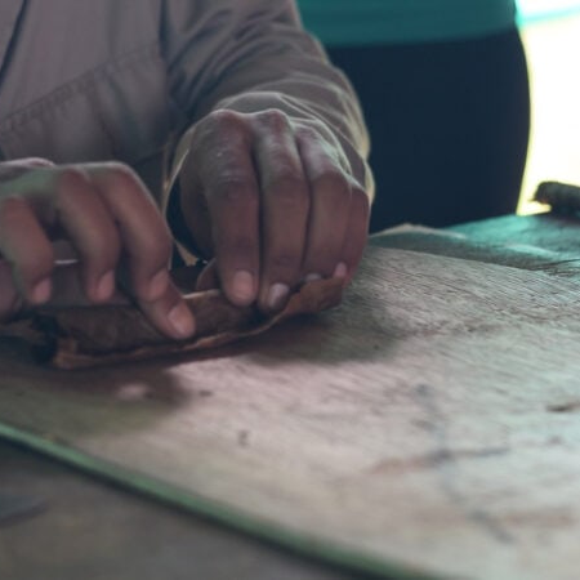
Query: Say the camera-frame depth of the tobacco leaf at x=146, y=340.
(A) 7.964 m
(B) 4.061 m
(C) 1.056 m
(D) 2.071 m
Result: C
